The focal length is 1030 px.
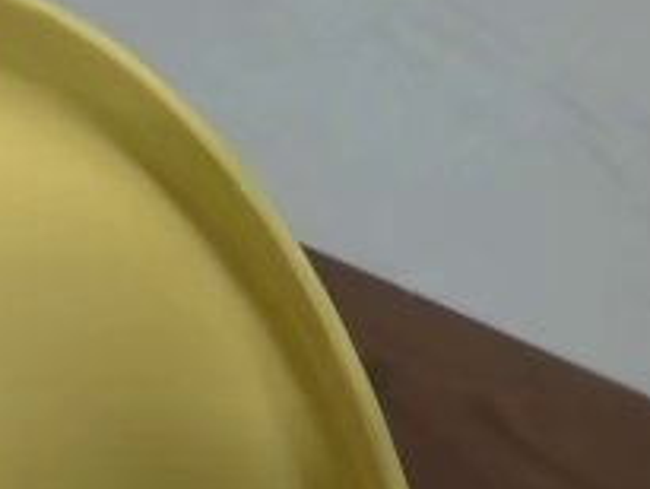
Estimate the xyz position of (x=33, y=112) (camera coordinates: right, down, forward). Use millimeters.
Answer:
(-33, -15, 126)

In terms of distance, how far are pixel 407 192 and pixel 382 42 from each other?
0.288 ft

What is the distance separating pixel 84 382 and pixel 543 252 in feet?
1.605

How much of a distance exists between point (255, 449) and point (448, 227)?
0.471m

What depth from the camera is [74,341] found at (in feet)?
0.408

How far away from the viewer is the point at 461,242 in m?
0.583

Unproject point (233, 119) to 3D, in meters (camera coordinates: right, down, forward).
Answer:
(-0.044, -0.061, 0.533)

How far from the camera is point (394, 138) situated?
0.542 meters

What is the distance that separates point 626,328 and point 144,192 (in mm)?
547

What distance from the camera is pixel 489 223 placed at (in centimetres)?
57.5

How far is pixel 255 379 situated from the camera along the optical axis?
0.371 ft

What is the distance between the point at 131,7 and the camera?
0.497m

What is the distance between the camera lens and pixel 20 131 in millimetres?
127

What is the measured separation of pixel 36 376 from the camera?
0.127m

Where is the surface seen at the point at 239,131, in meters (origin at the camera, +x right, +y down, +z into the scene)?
(-0.042, -0.056, 0.538)

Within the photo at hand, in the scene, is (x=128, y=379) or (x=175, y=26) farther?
(x=175, y=26)

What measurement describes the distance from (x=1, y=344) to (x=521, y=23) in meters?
0.416

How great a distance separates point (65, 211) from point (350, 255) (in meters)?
0.467

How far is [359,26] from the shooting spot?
0.503 meters
